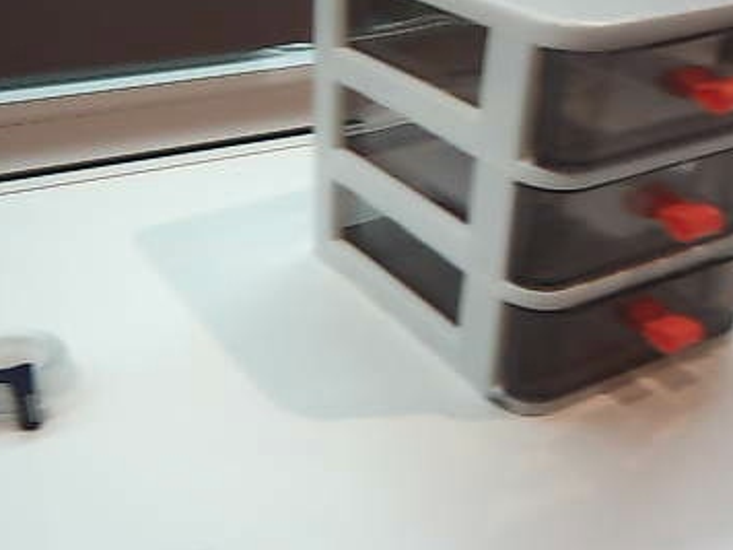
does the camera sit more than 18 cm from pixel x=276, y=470 yes
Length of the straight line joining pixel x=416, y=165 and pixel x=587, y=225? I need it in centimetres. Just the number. 8
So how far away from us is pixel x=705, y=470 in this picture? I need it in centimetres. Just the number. 36
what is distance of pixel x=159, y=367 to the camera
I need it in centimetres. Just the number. 39
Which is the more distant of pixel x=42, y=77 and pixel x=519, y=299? pixel x=42, y=77
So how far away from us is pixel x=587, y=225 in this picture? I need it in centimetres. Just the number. 35
